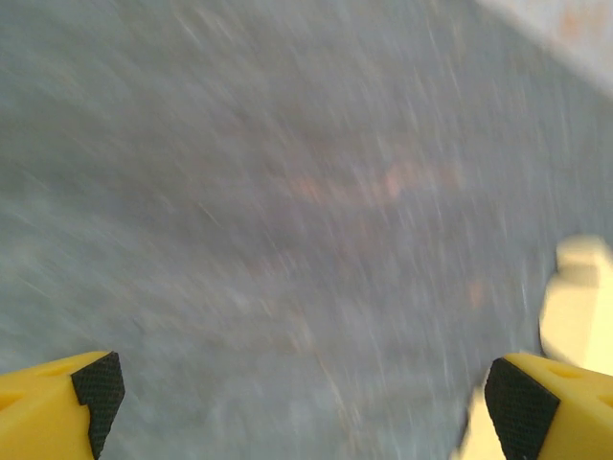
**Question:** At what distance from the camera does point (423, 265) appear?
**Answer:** 28.7 centimetres

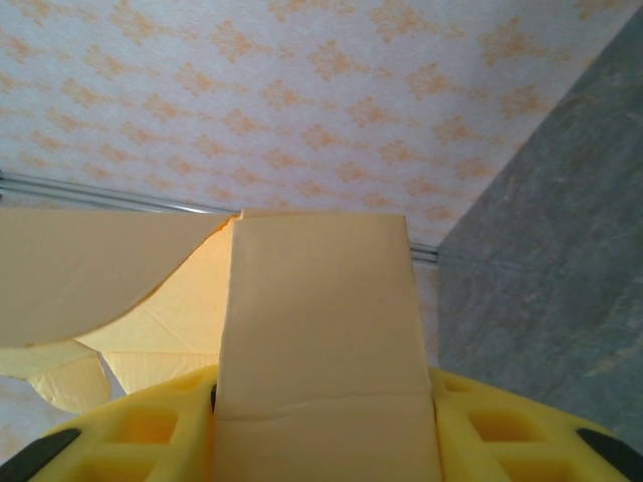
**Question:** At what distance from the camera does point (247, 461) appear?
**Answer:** 6.2 centimetres

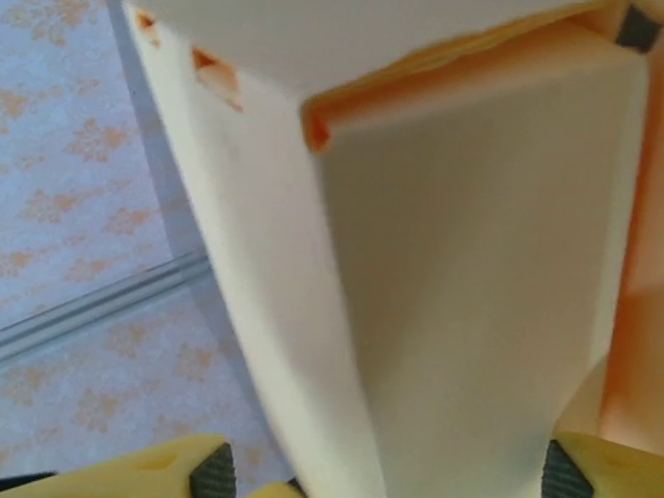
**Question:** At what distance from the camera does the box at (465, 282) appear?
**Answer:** 6.6 centimetres

